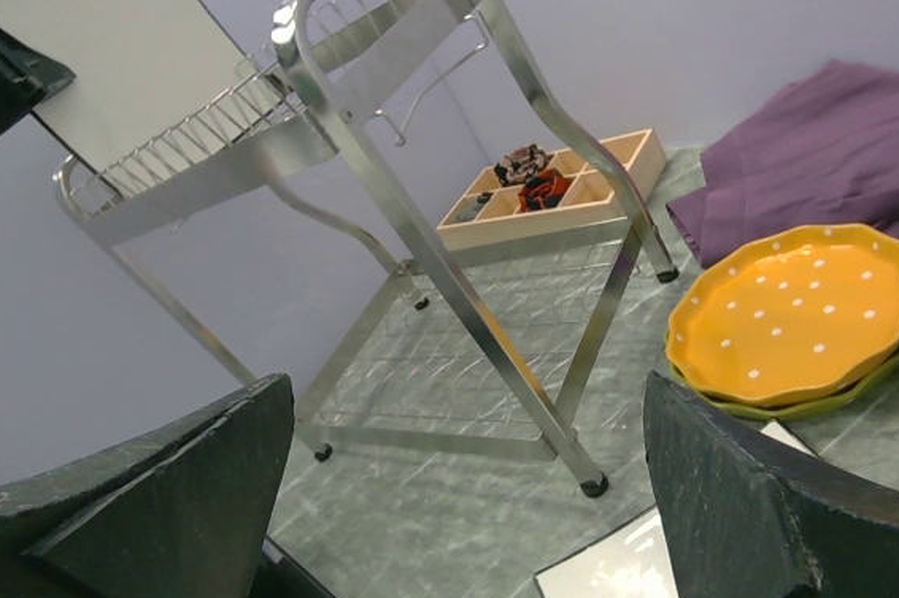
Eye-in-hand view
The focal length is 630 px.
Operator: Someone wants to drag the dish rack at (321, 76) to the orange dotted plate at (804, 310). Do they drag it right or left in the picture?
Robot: right
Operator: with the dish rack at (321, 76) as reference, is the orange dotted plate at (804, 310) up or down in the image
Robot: down
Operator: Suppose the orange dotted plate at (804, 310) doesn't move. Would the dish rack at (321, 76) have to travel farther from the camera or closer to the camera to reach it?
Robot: farther
